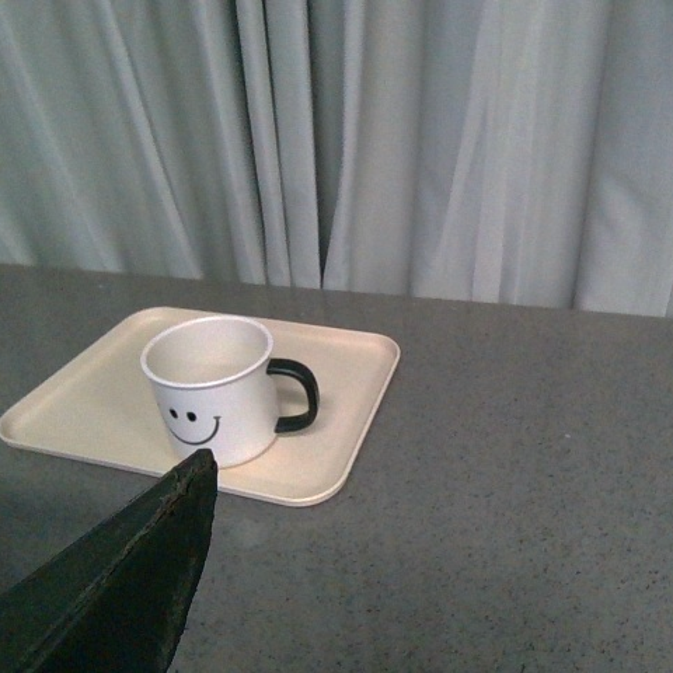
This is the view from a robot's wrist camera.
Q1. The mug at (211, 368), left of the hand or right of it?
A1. Left.

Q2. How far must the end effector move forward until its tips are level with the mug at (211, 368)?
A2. 0.322 metres.

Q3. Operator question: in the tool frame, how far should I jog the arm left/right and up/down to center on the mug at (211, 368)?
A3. Left 0.171 metres, down 0.185 metres.

